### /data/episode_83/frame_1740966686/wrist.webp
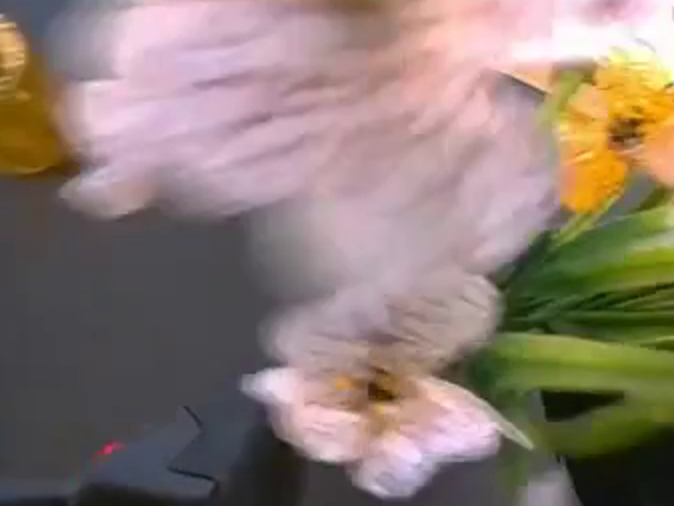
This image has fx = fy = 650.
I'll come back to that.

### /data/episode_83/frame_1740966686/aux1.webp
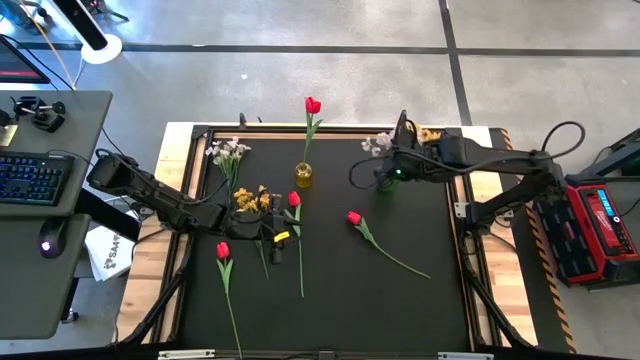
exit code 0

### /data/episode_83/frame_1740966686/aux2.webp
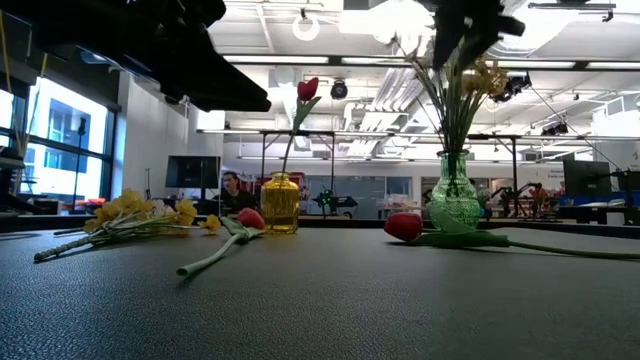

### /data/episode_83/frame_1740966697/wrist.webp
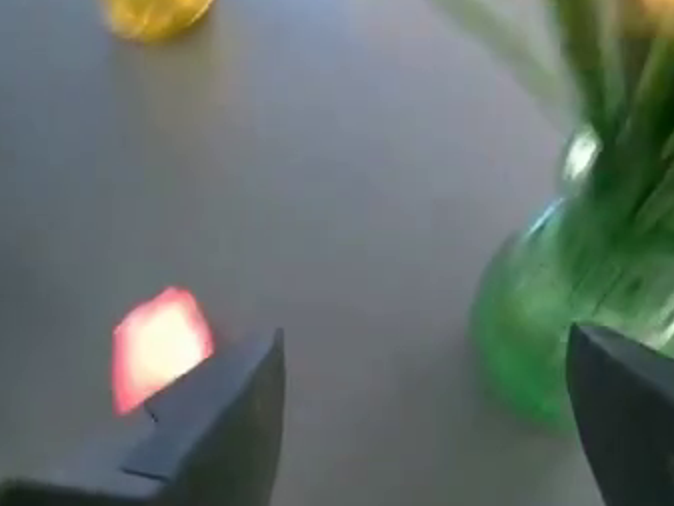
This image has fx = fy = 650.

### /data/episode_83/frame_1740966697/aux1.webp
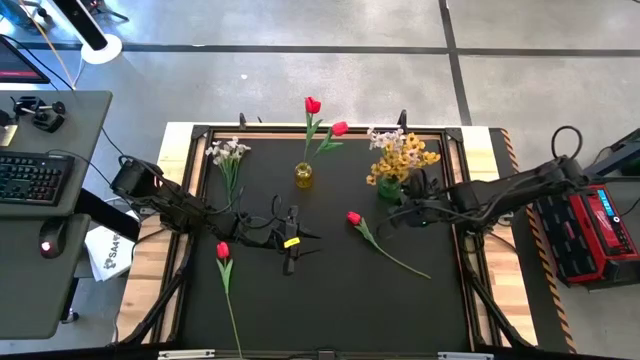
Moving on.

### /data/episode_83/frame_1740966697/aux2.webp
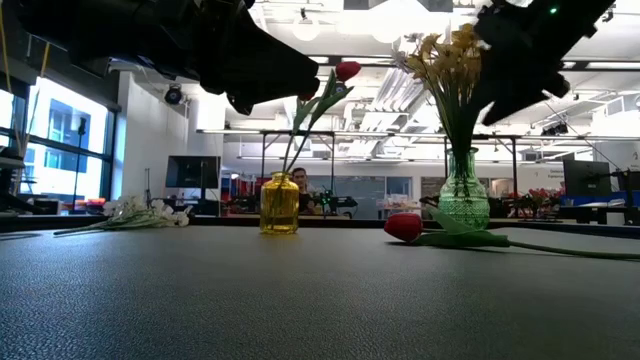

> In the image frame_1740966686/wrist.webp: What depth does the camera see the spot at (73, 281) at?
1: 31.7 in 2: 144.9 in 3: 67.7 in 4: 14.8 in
4
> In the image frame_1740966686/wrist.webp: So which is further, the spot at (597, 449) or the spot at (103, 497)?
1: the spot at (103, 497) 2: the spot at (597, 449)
2
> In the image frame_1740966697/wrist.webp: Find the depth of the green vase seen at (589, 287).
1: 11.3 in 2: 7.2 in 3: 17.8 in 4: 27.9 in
2
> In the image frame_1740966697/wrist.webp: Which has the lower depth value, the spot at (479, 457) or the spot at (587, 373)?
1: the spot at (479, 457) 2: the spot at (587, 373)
2
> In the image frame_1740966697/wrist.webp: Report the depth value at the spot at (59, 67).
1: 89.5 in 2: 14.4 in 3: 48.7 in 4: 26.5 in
2
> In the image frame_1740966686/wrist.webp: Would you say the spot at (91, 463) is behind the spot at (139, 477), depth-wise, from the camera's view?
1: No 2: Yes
2
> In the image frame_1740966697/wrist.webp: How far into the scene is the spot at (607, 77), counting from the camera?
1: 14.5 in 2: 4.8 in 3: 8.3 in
2
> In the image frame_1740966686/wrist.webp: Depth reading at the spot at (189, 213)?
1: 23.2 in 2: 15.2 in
2
